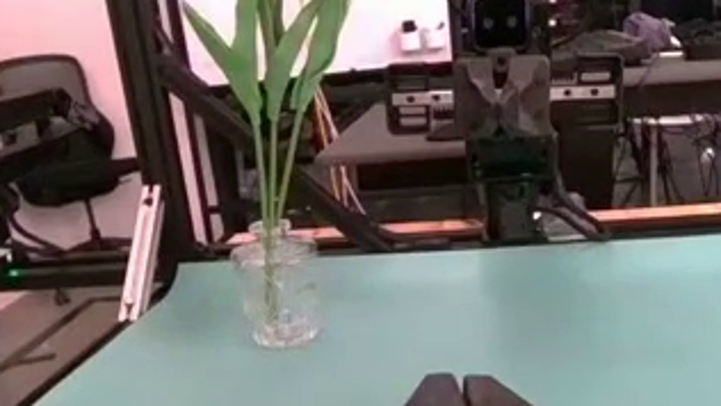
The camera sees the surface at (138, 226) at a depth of 77.3cm.
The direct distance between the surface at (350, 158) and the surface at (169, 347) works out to 53.9cm.
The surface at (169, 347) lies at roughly 62.8cm from the camera.
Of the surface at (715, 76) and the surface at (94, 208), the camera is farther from the surface at (94, 208).
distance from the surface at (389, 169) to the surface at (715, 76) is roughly 47.5cm
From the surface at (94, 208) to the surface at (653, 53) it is 327.2cm.
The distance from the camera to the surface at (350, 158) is 111.2cm.
